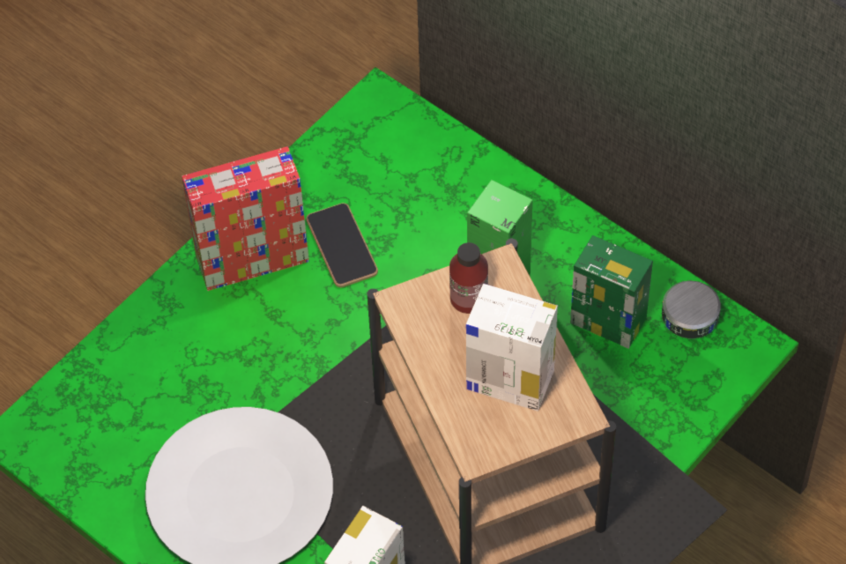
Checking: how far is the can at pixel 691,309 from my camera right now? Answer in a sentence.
The estimated depth of the can at pixel 691,309 from the camera is 339 centimeters.
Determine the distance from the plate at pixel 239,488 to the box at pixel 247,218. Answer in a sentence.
The estimated distance from the box at pixel 247,218 to the plate at pixel 239,488 is 39 centimeters.
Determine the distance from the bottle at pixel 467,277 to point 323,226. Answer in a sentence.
A straight line from the bottle at pixel 467,277 to point 323,226 would be 54 centimeters long.
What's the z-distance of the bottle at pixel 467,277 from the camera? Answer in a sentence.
The distance from the camera to the bottle at pixel 467,277 comes out to 302 centimeters.
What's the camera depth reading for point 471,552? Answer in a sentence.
Along the camera's viewing axis, point 471,552 is 311 centimeters out.
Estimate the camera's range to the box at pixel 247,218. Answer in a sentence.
The box at pixel 247,218 is at a depth of 335 centimeters.
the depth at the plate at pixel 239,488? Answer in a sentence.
The camera sees the plate at pixel 239,488 at a depth of 327 centimeters.
